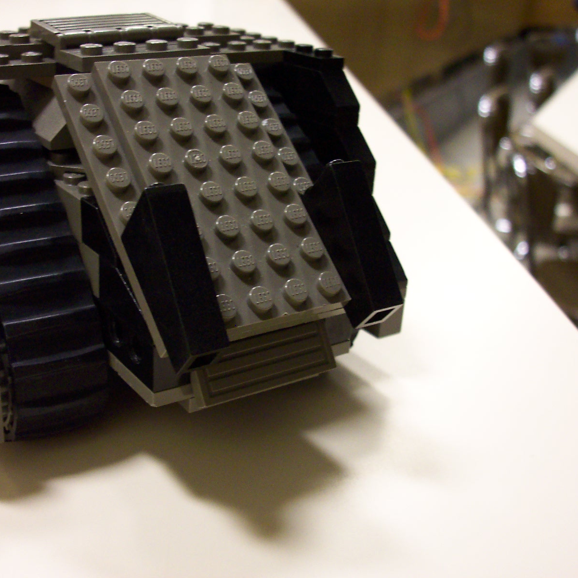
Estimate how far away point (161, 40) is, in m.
0.21
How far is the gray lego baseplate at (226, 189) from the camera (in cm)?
17.1
